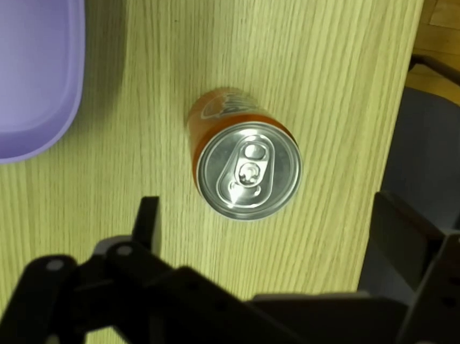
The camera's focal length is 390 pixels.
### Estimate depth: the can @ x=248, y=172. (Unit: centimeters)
19.7 centimeters

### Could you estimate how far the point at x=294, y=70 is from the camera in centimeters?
28.8 centimeters

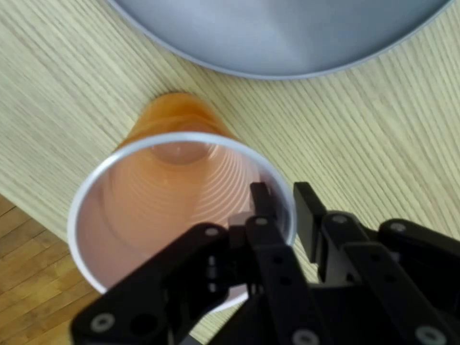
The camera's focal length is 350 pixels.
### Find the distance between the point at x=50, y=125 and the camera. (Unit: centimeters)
23.7 centimeters

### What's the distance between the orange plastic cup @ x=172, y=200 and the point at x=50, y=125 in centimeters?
9.9 centimeters

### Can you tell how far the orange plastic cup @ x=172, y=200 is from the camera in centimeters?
23.1 centimeters

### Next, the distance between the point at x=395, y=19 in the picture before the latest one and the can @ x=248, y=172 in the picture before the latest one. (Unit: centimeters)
17.4 centimeters

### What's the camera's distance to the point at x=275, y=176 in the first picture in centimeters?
20.1 centimeters

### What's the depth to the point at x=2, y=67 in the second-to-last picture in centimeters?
25.7 centimeters

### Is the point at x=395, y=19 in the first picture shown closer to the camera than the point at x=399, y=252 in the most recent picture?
No

